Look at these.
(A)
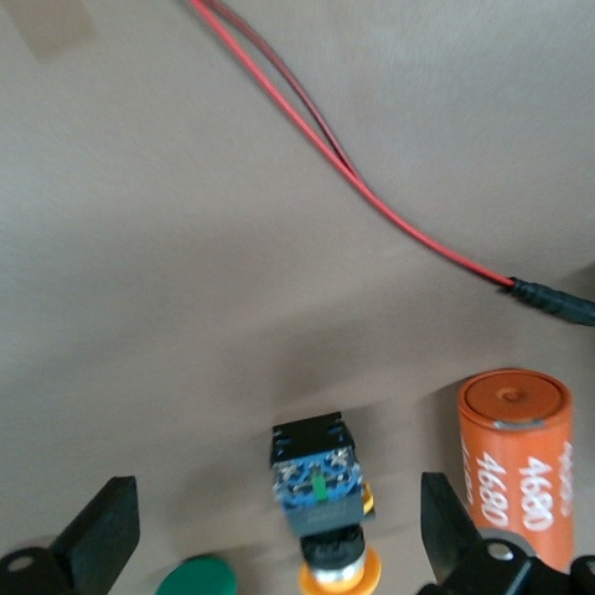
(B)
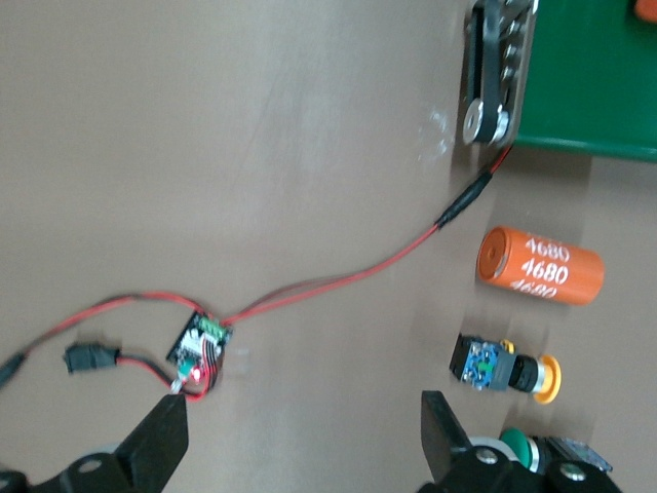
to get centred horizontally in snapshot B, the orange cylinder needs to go left.
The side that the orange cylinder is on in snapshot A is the right.
